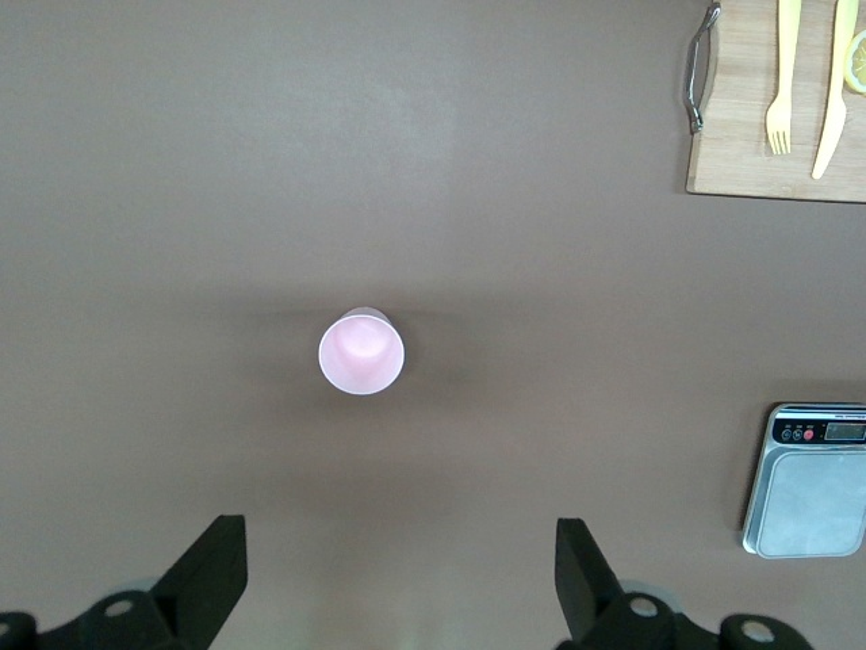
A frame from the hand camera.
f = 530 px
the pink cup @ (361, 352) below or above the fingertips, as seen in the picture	above
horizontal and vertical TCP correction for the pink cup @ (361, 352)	left by 7 centimeters / up by 1 centimeter
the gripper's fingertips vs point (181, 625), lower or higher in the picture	higher
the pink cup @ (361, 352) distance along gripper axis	39 centimeters
